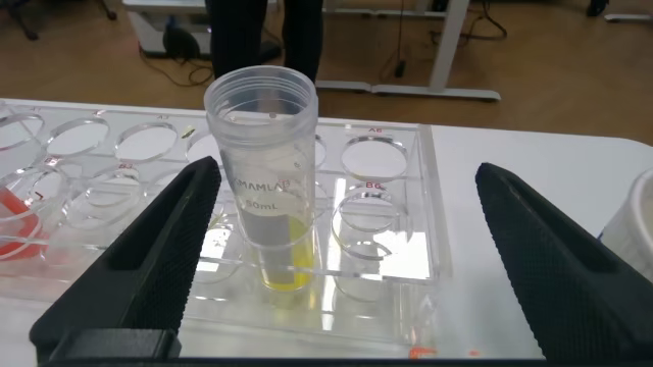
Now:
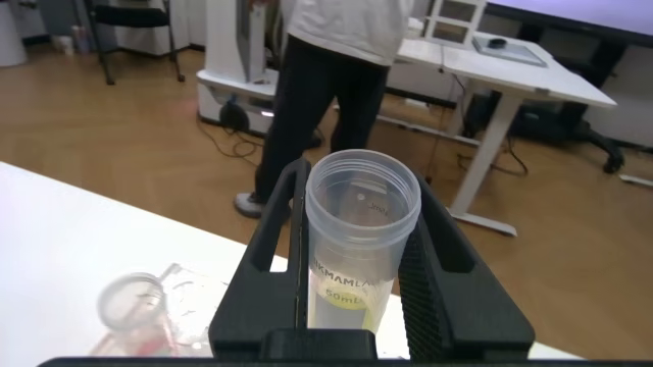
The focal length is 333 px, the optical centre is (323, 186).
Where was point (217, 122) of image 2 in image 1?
[164, 54]
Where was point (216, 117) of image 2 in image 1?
[161, 48]
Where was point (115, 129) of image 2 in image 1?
[55, 86]
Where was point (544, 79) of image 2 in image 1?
out of view
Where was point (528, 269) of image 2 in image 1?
[515, 129]
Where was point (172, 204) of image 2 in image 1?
hidden
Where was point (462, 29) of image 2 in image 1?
out of view
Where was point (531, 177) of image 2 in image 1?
[510, 38]
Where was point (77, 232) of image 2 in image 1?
out of view
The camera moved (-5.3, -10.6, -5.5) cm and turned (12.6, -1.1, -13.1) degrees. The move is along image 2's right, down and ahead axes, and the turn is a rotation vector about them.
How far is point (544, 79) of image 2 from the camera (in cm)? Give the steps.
Match in image 1: out of view, so can't triangulate
Estimated depth: about 128.2 cm
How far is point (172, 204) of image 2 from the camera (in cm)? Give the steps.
Match in image 1: hidden, so can't triangulate
Estimated depth: about 145.2 cm
